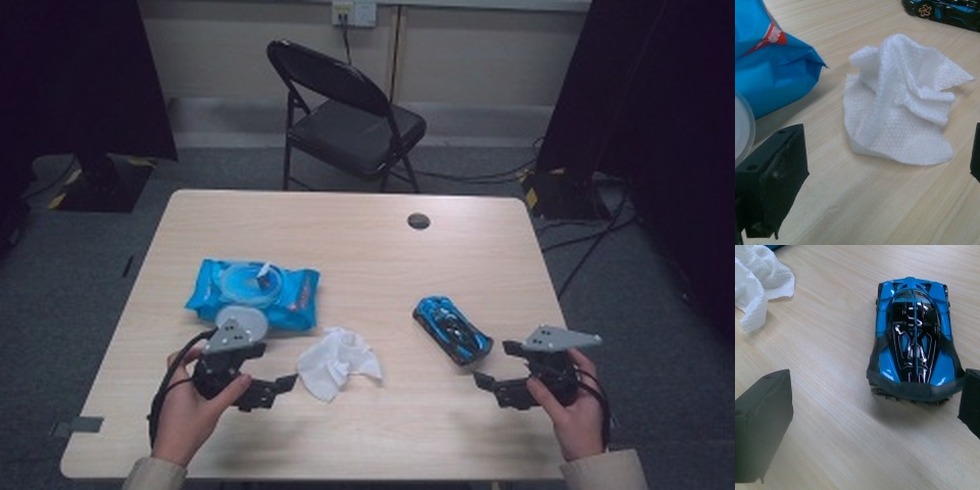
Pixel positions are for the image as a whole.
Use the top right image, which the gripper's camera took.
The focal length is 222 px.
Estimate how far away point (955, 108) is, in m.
0.222
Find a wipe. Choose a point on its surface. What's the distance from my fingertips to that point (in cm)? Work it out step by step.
Where the fingertips would meet: pixel (886, 137), depth: about 11.4 cm
Wipe: pixel (901, 109), depth: about 18.7 cm
Ahead = object depth - fingertip depth = 18.7 - 11.4 = 7.3 cm
Right of the fingertips: about 1.9 cm
Down from the fingertips: about -1.8 cm
Distance = sqrt(ahead^2 + right^2 + down^2) = sqrt(7.3^2 + 1.9^2 + (-1.8)^2) = 7.8 cm
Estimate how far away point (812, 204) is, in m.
0.151
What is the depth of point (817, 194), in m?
0.156
